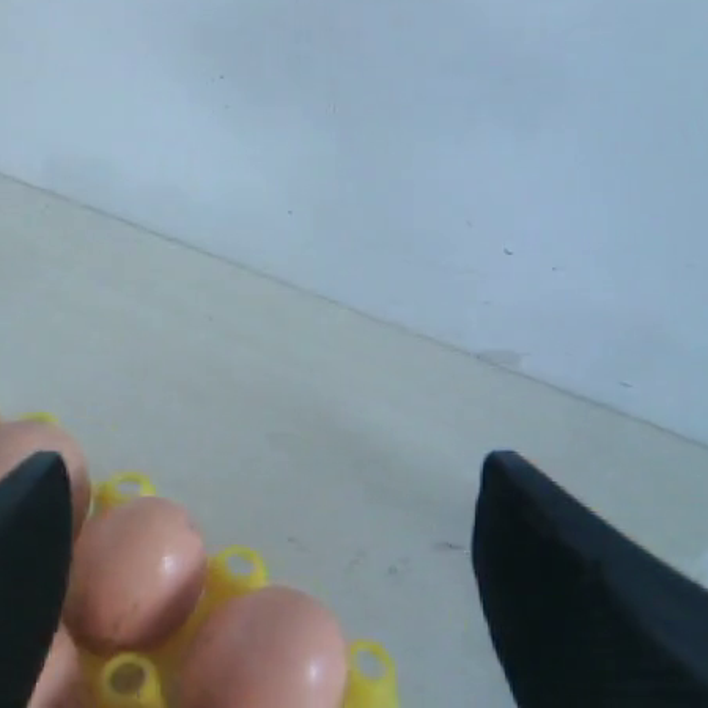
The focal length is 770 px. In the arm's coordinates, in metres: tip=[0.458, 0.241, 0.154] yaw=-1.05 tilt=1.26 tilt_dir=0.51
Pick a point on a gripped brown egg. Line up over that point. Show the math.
Gripped brown egg: at (10, 444)
Spot straight below the gripper: below the image
Gap right in the image ≈ -0.085 m
Gap up in the image ≈ 0.099 m
Image right, in the arm's axes = (cos(yaw), sin(yaw)) = (cos(-1.05), sin(-1.05)) = (0.498, -0.867)
Image up, in the arm's axes = (-sin(yaw), cos(yaw)) = (0.867, 0.498)
Move = gap right · image right + gap up · image up = -0.085 · (0.498, -0.867) + 0.099 · (0.867, 0.498) = (0.044, 0.123) m
New position = tip + move = (0.458, 0.241) + (0.044, 0.123) = (0.502, 0.364) m
Length of the move = √(0.044² + 0.123²) = 0.131 m
Lined up before the move (within 0.02 m)? 0.131 ≥ 0.02, so no
